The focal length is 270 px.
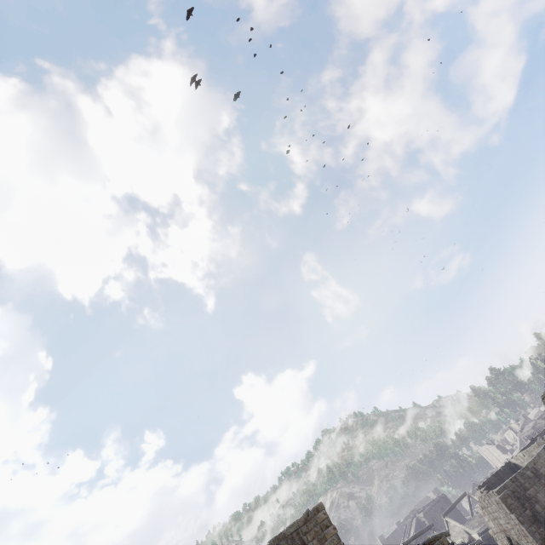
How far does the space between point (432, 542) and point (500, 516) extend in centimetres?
1271

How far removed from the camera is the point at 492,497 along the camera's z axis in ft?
76.8

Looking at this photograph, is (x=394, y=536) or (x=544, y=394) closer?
(x=544, y=394)

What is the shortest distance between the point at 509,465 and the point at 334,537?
29.5 metres

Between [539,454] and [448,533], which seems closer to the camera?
[448,533]

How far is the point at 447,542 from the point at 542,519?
12.3m

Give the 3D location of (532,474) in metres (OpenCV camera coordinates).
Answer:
(22.67, 17.63, 23.75)

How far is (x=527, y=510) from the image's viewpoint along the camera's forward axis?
71.6 ft

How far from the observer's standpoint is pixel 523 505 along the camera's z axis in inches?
878

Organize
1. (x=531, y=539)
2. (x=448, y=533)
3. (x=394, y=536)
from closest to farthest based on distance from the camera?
1. (x=448, y=533)
2. (x=531, y=539)
3. (x=394, y=536)

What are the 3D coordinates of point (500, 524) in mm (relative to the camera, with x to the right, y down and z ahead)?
(19827, 21903, 23719)

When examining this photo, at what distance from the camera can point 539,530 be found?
827 inches

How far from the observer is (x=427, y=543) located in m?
16.7

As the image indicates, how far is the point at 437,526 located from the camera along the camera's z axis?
45.5 m

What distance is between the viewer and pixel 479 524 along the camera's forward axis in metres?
34.0

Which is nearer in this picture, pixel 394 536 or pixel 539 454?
pixel 539 454

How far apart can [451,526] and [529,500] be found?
69.6 feet

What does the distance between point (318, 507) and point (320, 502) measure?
0.25m

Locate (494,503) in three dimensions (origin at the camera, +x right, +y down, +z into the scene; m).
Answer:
(18.81, 19.61, 23.11)

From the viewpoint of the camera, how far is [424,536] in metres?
48.0

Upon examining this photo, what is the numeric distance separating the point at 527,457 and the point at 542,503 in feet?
33.4

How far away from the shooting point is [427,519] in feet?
152

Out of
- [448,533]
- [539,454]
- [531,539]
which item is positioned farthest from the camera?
[539,454]
